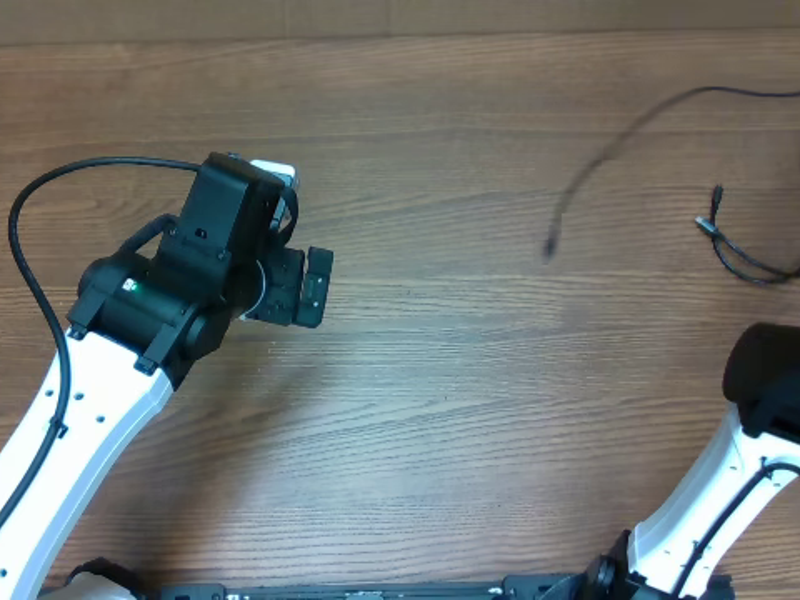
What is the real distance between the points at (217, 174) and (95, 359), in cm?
14.2
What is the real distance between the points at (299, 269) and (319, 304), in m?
0.040
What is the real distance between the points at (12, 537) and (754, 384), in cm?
49.0
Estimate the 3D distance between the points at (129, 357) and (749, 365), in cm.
43.8
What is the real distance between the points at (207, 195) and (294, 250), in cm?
13.4
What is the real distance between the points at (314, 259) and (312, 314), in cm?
4.7
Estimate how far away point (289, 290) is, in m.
0.625
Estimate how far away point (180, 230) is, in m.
0.506
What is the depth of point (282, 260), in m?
0.622
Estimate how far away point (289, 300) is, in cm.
62.6
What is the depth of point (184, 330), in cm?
45.2
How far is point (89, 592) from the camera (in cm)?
62.6
